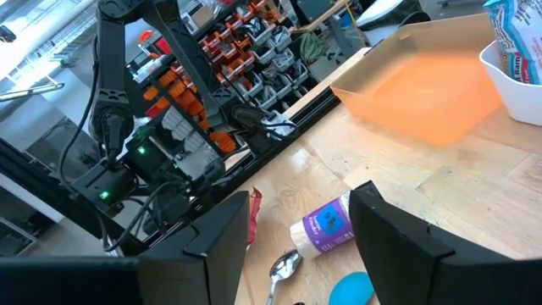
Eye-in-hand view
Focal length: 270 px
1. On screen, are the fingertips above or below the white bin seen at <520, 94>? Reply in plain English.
In the image, the fingertips are below the white bin seen at <520, 94>.
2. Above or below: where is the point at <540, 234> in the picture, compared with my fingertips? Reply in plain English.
In the picture, the point at <540, 234> is below the fingertips.
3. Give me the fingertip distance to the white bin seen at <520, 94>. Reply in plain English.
11.2 inches from the fingertips.
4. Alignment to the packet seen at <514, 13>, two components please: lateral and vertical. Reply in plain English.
That's 8.1 inches to the right and 3.5 inches up.
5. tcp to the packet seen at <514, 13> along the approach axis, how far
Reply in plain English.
About 6.9 inches, forward only.
